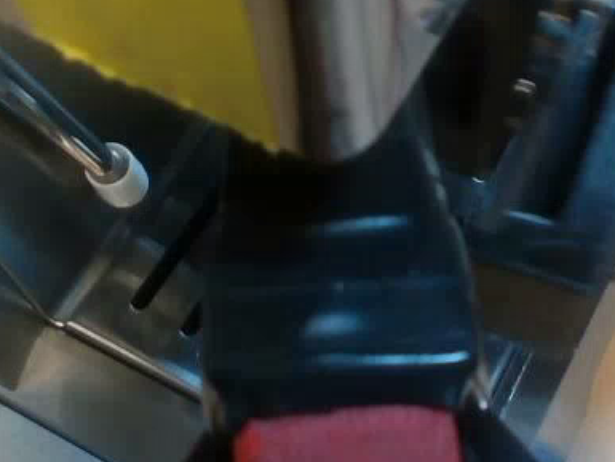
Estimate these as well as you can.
Work out how far the handle @ column 329, row 306 is from the camera's viewpoint. Answer: 88 mm from the camera.
Need depth of point column 507, row 358 from the camera. Answer: Roughly 244 mm from the viewpoint.
How far away from the viewer does point column 128, row 283 sit? Answer: That's 260 mm.
Let me know the depth of point column 433, row 349. Answer: Approximately 85 mm.
Which is the more faraway one, point column 115, row 283 or point column 277, row 235? Answer: Probably point column 115, row 283.
How far does the camera sit from point column 444, row 442? Answer: 86 mm.
Along the viewing direction, how far away is point column 56, row 234? Answer: The depth is 246 mm.
